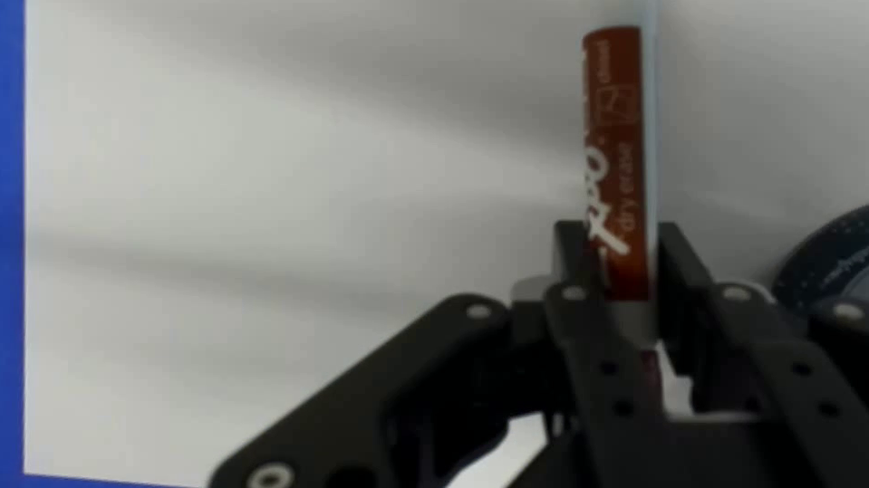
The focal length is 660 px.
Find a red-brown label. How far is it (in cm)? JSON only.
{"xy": [615, 129], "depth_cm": 15.0}
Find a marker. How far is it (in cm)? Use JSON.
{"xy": [619, 44], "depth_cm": 15.0}
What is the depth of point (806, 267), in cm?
24.9
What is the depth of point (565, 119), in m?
0.214
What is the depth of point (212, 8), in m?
0.183
